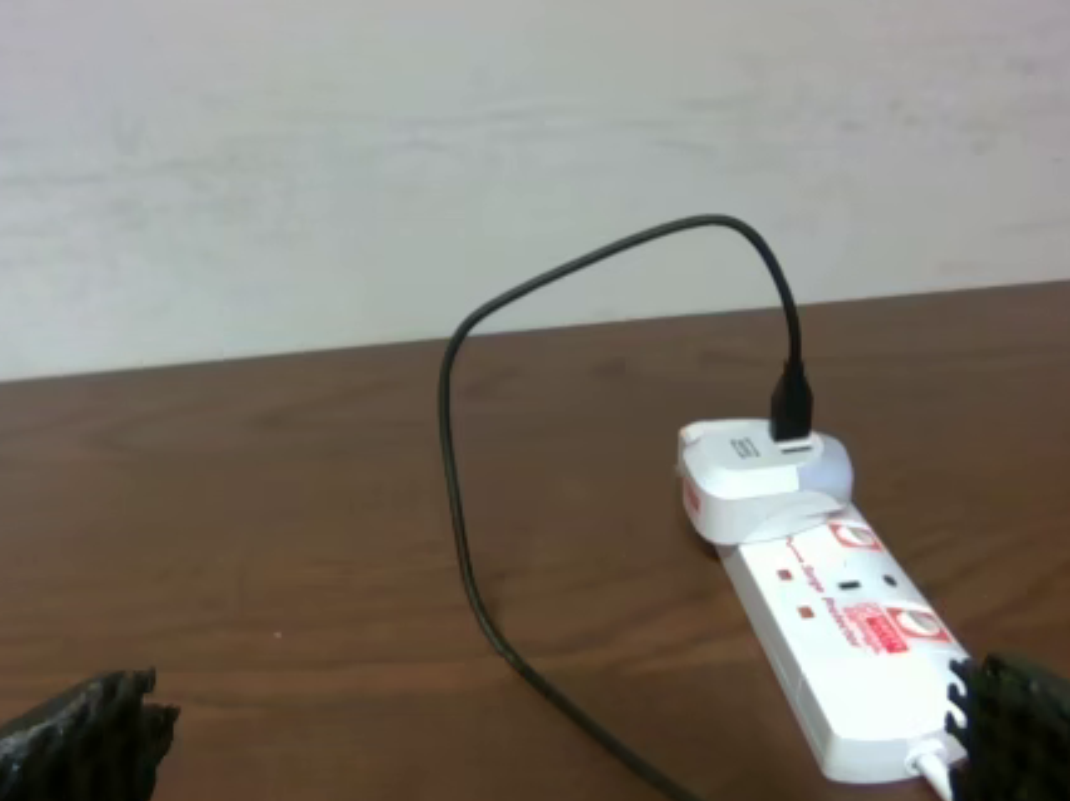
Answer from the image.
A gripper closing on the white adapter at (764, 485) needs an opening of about 7.0 centimetres.
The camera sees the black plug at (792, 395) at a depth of 34.5 centimetres.
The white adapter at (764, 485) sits 33.7 centimetres from the camera.
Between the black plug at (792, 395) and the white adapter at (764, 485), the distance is 4.1 centimetres.
